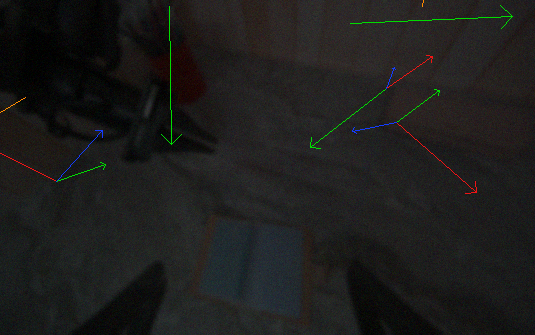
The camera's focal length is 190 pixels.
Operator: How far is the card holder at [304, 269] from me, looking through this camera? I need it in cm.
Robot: Its depth is about 24.5 centimeters.
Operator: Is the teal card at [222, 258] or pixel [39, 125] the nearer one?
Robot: The teal card at [222, 258] sits closer.
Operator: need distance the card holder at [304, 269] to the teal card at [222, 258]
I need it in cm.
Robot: It comes to 11.1 centimeters.
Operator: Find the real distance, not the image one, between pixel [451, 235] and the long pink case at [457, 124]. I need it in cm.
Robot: Estimated: 15.1 centimeters.
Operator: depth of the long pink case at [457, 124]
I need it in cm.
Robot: The depth is 27.5 centimeters.
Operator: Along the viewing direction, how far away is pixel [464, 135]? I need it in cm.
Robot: Its depth is about 27.0 centimeters.
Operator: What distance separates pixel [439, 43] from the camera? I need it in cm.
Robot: About 33.1 centimeters from the camera.
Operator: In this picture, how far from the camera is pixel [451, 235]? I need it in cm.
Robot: Somewhere near 23.6 centimeters.
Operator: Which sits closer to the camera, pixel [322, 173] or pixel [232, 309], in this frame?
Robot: pixel [232, 309]
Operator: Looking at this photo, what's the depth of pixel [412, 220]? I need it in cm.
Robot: That's 25.2 centimeters.
